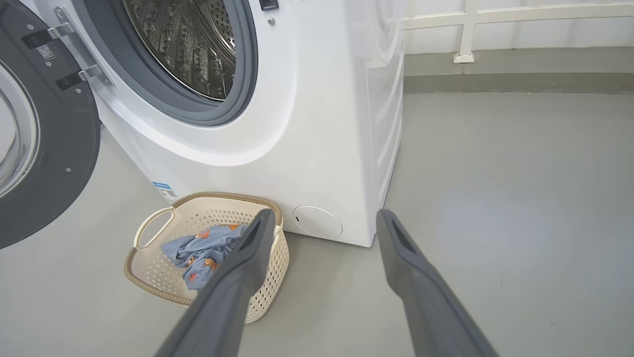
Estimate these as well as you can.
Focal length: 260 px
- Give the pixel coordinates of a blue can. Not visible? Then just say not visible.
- not visible
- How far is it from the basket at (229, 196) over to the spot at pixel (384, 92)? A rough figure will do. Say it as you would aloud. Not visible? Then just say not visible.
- thirty-seven centimetres
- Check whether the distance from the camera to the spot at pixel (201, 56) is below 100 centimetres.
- yep
